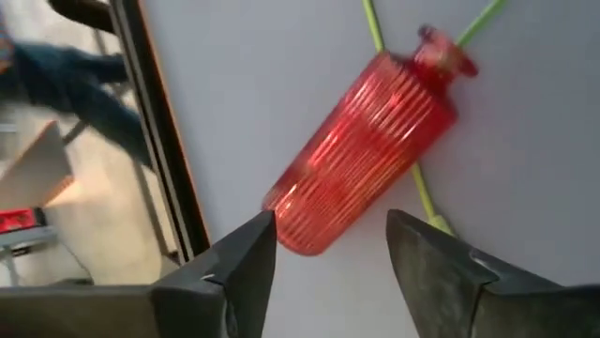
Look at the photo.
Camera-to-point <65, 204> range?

Roughly 210.3 centimeters.

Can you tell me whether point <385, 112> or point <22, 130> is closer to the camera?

Point <385, 112>.

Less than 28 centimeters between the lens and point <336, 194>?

Yes.

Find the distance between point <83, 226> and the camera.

Roughly 201.5 centimeters.

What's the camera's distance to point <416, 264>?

Roughly 8.2 centimeters.

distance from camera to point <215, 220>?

Roughly 26.7 centimeters.

